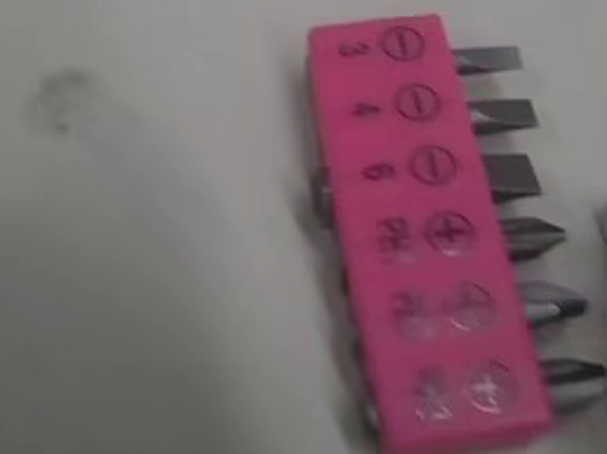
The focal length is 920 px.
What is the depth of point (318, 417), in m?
0.091
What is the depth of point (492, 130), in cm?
10.4
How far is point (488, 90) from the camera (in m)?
0.106
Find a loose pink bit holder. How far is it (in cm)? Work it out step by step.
Position in the image: (431, 238)
Endpoints: (368, 21), (471, 449)
Apparent size = √((471 - 368)² + (449 - 21)²) = 440 px
True size ≈ 4.7 cm
Distance = focal length × true size / apparent size = 920 × 4.7 / 440 = 9.8 cm
